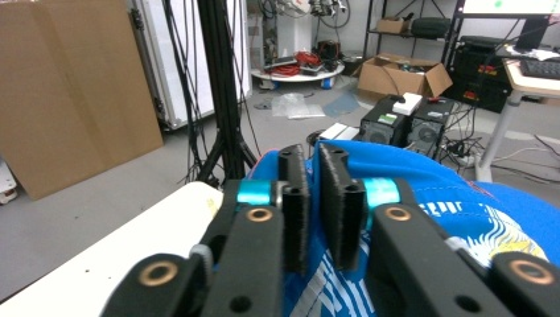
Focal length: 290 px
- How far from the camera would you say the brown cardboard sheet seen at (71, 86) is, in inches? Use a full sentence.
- The brown cardboard sheet seen at (71, 86) appears at a camera distance of 55.3 in.
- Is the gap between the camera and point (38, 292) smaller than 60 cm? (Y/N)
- Y
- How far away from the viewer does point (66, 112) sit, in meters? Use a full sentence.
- In camera coordinates, point (66, 112) has a depth of 1.432 m.
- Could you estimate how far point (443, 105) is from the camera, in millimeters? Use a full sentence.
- In this image, the depth of point (443, 105) is roughly 1551 mm.
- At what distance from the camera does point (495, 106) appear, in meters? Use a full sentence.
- From the lens, point (495, 106) is about 2.188 m away.
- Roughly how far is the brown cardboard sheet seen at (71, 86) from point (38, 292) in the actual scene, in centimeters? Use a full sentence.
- The brown cardboard sheet seen at (71, 86) and point (38, 292) are 135.8 cm apart.
